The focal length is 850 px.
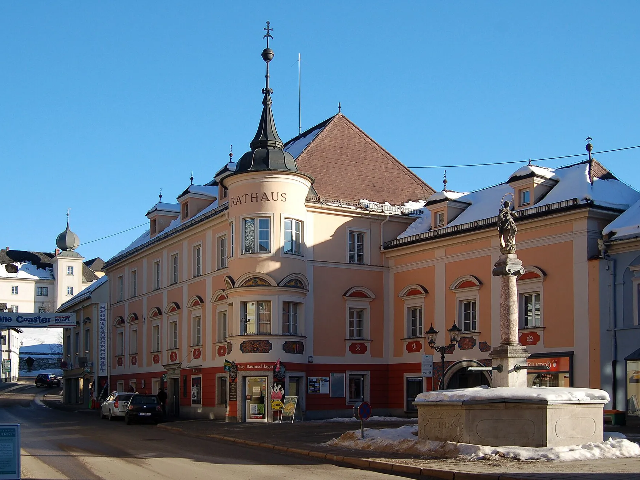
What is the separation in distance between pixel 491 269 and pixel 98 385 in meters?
29.3

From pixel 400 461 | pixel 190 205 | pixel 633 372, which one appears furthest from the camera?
pixel 190 205

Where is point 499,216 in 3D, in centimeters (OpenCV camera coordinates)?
(457, -60, 2164)

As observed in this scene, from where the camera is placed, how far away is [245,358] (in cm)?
3435

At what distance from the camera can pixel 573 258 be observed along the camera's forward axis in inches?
1174

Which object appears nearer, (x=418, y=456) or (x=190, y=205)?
(x=418, y=456)

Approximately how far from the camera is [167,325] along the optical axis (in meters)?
44.1

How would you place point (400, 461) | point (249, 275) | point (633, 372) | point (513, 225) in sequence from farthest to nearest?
point (249, 275) → point (633, 372) → point (513, 225) → point (400, 461)

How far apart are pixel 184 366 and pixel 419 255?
42.7 ft

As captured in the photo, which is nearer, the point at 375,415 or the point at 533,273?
the point at 533,273

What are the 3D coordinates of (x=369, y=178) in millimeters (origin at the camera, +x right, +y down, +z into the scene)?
(2367, -2927, 40368)

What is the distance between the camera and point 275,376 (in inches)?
1340

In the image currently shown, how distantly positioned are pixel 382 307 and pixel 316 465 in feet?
67.1

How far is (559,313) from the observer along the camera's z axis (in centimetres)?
3016

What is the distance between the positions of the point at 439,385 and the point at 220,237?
577 inches

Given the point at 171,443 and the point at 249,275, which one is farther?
the point at 249,275

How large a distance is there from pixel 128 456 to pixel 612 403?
53.9 feet

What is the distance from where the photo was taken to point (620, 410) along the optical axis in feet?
91.7

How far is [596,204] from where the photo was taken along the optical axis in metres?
29.6

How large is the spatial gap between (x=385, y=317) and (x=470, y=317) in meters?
5.23

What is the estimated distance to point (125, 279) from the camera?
5105 cm

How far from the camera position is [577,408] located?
60.5ft

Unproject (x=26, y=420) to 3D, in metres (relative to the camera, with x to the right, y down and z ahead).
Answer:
(-12.75, 7.86, 36.50)
